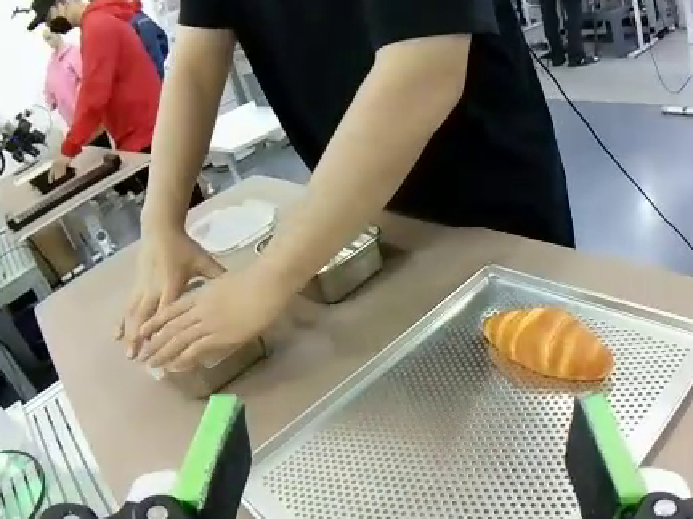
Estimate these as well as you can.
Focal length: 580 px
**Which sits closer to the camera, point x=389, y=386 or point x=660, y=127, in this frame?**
point x=389, y=386

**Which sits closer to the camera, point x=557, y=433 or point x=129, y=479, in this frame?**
point x=557, y=433

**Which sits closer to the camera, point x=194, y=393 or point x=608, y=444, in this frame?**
point x=608, y=444

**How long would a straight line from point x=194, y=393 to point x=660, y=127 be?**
120.7 in

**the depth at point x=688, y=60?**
148.7 in

